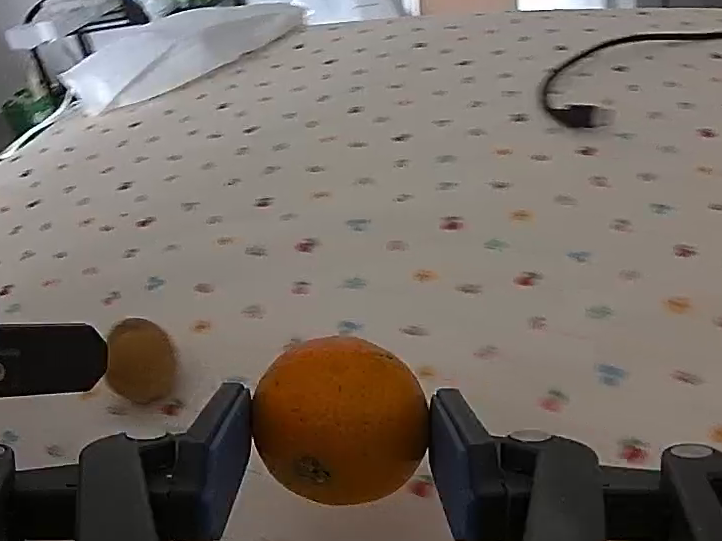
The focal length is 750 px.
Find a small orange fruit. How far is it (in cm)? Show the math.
Pixel: (336, 413)
Edge pixels: (341, 337), (341, 505)
Size in the image = 505 - 337 = 168 px
Actual size ≈ 3.1 cm
Depth = focal length × actual size / size in the image = 750 × 3.1 / 168 = 13.8 cm
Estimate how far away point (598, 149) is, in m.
0.31
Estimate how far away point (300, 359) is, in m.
0.14
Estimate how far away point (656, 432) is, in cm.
18.5
